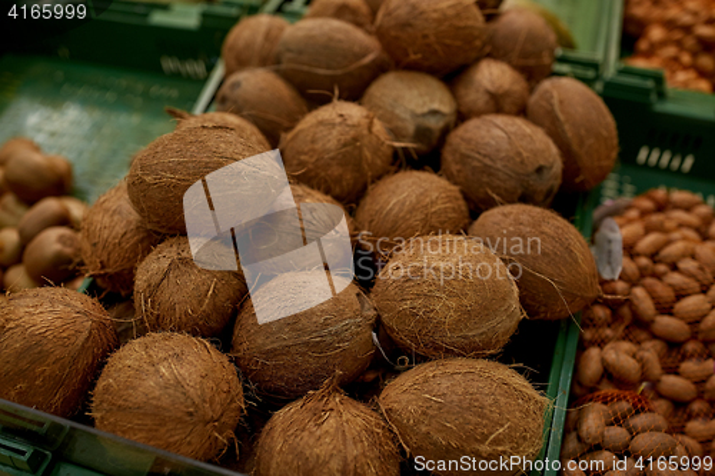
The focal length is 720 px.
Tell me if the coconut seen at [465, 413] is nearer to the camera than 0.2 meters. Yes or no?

no

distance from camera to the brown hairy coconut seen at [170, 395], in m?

About 0.510 meters from the camera.

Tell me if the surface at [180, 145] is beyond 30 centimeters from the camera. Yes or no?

yes

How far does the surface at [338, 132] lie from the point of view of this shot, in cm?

That's 68.3 centimeters.

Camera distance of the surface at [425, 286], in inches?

I'd say 22.7 inches.

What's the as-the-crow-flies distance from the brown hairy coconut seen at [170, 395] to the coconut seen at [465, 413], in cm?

Around 21.3 centimeters.

